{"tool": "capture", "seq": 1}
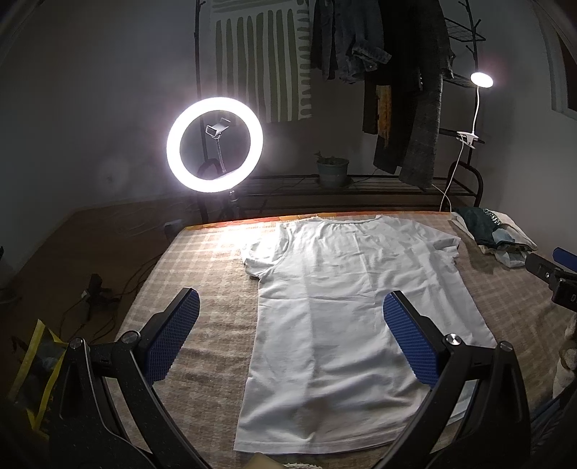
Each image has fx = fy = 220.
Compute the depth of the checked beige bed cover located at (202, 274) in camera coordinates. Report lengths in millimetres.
446 mm or so.
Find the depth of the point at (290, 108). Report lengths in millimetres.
The depth is 832 mm.
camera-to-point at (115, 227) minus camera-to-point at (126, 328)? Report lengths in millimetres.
The point at (115, 227) is 952 mm farther back.
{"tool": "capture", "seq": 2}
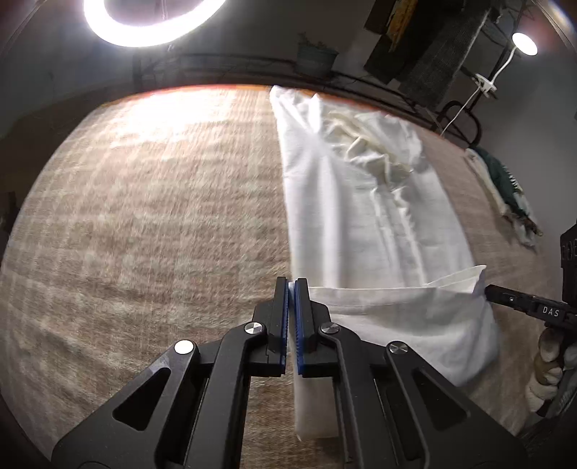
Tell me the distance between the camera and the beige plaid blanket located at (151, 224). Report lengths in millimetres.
Maybe 163 mm.
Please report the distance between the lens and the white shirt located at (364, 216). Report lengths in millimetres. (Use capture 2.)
198 mm or so.
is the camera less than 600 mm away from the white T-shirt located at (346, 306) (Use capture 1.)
Yes.
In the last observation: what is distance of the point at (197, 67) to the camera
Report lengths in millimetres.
Depth: 591 mm.
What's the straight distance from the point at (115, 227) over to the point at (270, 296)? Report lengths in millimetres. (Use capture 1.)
Roughly 1542 mm.
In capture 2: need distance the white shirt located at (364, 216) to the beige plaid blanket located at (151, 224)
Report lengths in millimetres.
Roughly 190 mm.
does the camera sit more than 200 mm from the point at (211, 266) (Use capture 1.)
Yes.
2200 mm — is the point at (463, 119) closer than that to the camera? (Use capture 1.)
Yes.
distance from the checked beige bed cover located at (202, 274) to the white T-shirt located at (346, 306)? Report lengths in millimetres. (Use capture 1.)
About 302 mm, straight-line.
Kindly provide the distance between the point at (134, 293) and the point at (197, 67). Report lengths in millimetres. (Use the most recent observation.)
approx 805 mm
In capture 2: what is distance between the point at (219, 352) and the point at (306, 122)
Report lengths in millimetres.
278 mm or so.
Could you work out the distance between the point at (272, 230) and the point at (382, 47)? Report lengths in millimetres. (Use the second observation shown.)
Roughly 944 mm in a straight line.
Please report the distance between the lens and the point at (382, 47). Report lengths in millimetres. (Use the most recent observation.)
It's 619 mm away.
